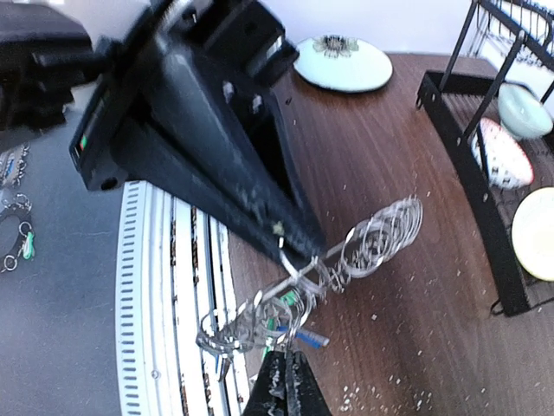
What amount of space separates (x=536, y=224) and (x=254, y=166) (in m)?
0.440

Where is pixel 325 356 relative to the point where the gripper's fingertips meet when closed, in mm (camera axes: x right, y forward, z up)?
(47, 200, -111)

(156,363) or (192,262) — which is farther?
(192,262)

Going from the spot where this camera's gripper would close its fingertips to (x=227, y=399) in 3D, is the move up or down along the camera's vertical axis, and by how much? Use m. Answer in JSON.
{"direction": "down", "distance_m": 0.158}

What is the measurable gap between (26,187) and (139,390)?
0.434 m

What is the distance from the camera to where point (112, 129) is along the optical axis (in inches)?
3.56

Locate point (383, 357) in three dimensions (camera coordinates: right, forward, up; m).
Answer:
(0.115, 0.287, -0.171)

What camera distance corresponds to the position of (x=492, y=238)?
1.011ft

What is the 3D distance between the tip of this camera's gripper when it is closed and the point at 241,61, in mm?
117

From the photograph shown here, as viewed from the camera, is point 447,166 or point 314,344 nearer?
point 314,344

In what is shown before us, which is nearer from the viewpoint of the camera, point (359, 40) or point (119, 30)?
point (119, 30)

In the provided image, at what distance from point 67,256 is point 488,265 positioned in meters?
0.601

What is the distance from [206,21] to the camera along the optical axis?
0.091 metres

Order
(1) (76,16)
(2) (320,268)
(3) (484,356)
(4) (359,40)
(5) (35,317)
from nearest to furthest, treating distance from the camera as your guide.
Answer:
(1) (76,16) → (2) (320,268) → (3) (484,356) → (5) (35,317) → (4) (359,40)

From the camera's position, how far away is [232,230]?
0.093 m

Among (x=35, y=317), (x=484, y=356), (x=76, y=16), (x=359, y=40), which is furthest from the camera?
(x=359, y=40)

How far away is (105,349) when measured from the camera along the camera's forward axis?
28.9 cm

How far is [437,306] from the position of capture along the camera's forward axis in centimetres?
31.0

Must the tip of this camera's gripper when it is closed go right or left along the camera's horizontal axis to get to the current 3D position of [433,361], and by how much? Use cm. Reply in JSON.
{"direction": "right", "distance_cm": 17.6}

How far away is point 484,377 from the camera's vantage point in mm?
259

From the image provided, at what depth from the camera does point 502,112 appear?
1.283ft

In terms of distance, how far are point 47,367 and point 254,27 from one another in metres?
0.456

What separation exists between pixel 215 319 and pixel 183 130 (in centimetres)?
28.3

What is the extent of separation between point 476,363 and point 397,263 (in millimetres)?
171

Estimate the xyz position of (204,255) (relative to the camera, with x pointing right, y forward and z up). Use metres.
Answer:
(-0.095, 0.354, -0.062)

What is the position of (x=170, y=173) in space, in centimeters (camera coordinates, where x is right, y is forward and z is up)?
(-3.6, 9.0, 1.0)

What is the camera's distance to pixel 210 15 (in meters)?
0.090
